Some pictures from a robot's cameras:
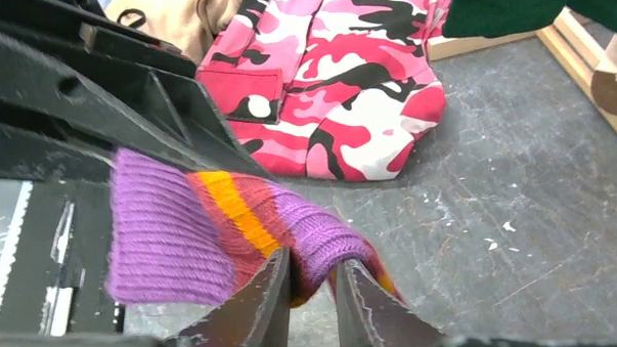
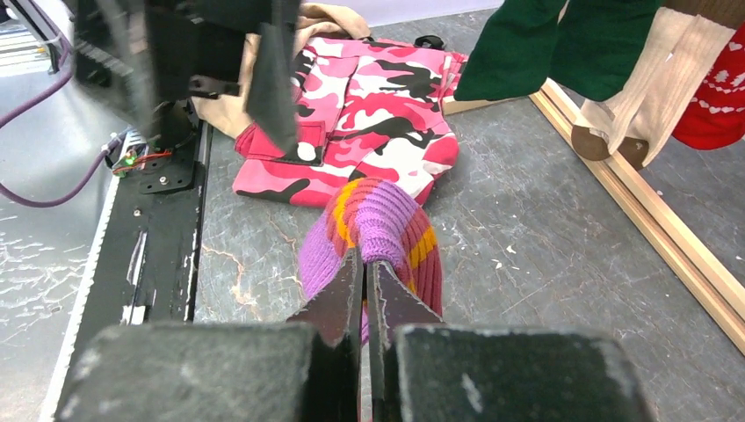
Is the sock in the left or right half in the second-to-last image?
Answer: Left.
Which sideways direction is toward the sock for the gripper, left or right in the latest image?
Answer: Right.
